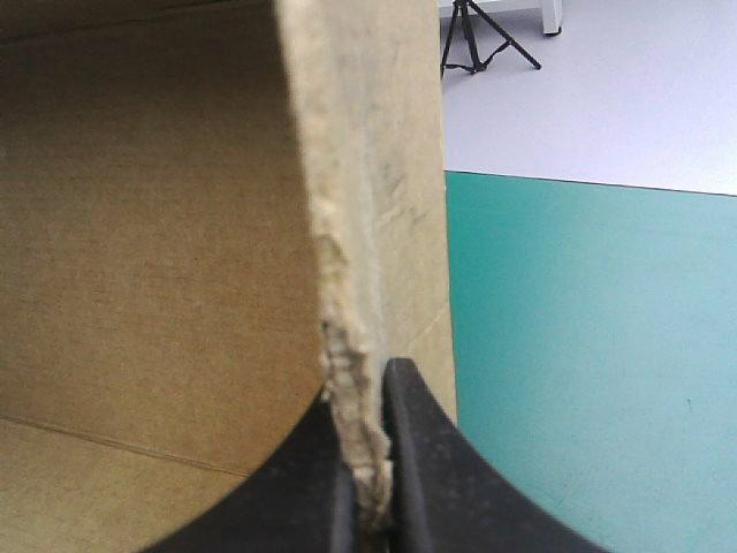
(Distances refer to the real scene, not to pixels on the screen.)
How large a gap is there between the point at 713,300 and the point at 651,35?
184.0 cm

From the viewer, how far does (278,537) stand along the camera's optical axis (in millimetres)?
61

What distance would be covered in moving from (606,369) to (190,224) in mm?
402

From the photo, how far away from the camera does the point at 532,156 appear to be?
1.86 metres

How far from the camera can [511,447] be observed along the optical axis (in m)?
0.48

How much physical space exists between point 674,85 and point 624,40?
0.32m

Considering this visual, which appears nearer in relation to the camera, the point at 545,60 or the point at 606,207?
the point at 606,207

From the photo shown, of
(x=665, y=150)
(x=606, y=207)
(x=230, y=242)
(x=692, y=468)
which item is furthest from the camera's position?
(x=665, y=150)

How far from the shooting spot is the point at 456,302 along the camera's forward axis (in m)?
0.59

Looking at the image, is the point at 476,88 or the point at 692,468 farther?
the point at 476,88

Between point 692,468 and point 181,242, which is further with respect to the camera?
point 692,468

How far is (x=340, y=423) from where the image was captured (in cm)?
8.9

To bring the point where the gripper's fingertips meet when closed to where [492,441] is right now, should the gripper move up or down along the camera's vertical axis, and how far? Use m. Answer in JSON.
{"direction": "down", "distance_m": 0.132}

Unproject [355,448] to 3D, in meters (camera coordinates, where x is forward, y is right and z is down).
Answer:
(0.084, -0.002, 0.029)

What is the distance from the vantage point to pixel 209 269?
227mm

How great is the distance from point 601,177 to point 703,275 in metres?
1.27

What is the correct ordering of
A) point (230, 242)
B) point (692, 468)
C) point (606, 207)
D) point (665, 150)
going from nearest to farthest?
point (230, 242) → point (692, 468) → point (606, 207) → point (665, 150)

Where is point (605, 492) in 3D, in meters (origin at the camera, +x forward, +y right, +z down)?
(0.437, 0.181, 0.185)

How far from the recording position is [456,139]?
204.6 cm

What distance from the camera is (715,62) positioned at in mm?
1821

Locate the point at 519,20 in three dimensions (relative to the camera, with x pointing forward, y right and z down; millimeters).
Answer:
(2368, 629, -949)

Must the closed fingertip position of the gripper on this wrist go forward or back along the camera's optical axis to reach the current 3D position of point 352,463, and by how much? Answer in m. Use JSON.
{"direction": "back", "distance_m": 0.042}

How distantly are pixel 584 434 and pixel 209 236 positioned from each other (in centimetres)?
37.6

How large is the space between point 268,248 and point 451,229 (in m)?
0.46

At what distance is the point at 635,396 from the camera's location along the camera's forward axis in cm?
47.2

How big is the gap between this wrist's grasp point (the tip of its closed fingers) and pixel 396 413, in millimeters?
29

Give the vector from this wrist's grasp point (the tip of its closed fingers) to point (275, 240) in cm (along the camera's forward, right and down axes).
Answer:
(8.9, -3.6, -3.6)
